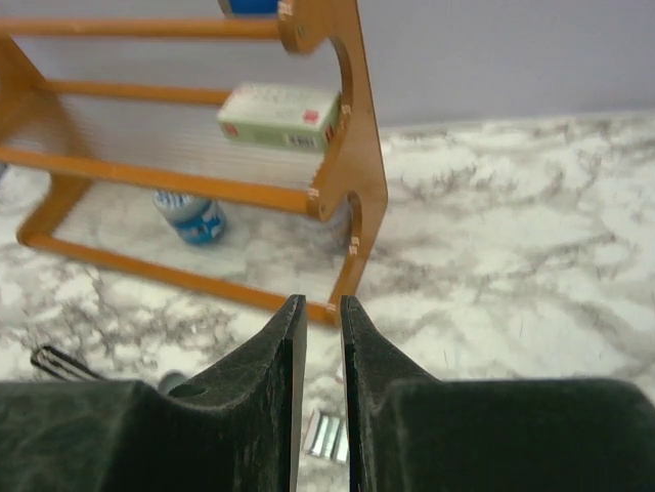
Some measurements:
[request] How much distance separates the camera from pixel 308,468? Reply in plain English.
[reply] Estimated at 408 millimetres.
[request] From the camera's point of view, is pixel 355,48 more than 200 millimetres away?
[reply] Yes
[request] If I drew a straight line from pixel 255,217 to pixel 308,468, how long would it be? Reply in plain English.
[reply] Best guess: 320 millimetres.
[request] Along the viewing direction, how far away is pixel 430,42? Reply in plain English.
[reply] About 532 millimetres.
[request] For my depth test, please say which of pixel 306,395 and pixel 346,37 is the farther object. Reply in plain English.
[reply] That's pixel 306,395.
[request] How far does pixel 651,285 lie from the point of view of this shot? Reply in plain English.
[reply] 433 millimetres from the camera.
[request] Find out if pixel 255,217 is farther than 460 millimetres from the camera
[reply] Yes
